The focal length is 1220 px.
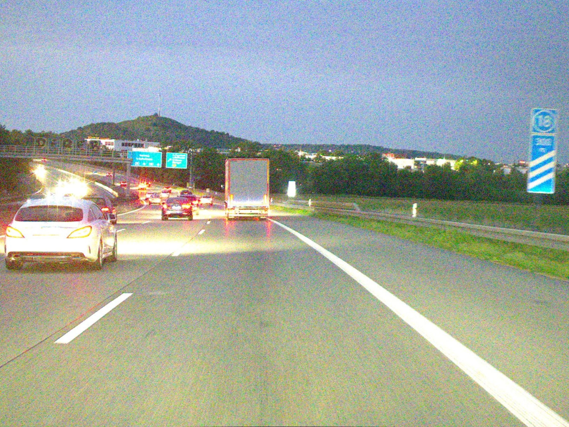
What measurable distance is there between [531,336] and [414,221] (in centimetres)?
3542

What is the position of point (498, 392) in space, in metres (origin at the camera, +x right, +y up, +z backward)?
(1.66, -1.38, -9.46)

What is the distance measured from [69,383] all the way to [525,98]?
23.3 metres

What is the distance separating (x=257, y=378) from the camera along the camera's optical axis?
10141 millimetres

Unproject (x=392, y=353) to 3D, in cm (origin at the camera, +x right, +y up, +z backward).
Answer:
(105, -135, -1186)

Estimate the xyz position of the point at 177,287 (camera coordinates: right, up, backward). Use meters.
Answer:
(-1.75, -1.21, -20.04)

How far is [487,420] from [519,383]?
6.18 ft

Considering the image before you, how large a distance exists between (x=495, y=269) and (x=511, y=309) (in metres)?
8.75

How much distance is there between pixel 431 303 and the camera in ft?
56.8

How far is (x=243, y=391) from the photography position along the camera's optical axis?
31.2 feet

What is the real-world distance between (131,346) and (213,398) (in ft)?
10.4

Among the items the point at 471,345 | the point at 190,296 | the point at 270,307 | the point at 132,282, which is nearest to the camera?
the point at 471,345

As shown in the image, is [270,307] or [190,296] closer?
[270,307]

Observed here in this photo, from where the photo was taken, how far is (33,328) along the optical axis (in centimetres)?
1404

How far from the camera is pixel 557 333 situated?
13.7 meters

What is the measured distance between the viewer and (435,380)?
10203mm

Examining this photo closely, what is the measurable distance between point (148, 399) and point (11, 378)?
1.50m

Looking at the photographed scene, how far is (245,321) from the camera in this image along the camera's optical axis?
14744mm

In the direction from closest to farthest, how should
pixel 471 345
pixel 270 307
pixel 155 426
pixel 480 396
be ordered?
1. pixel 155 426
2. pixel 480 396
3. pixel 471 345
4. pixel 270 307

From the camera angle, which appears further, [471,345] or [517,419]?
[471,345]

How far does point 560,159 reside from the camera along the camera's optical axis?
31379mm

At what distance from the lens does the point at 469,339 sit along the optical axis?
12931 millimetres

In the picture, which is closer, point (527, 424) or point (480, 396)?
point (527, 424)
